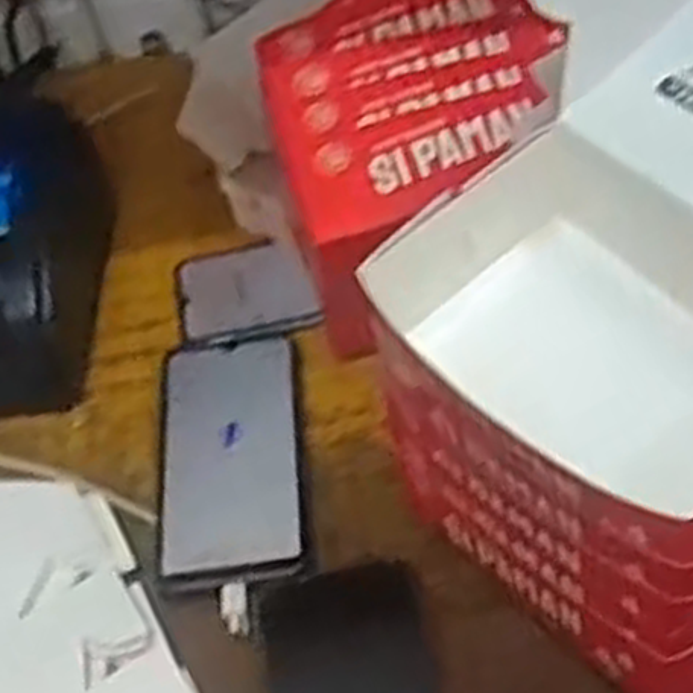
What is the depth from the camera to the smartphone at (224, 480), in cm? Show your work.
Opposite edges: (217, 345), (230, 581)
Real size across the line of sight ≈ 12.8 cm
Size in the image = √((230 - 217)² + (581 - 345)²) = 236 px
Focal length ≈ 1190 px
Depth = focal length × real size / size in the image = 1190 × 12.8 / 236 = 64.5 cm
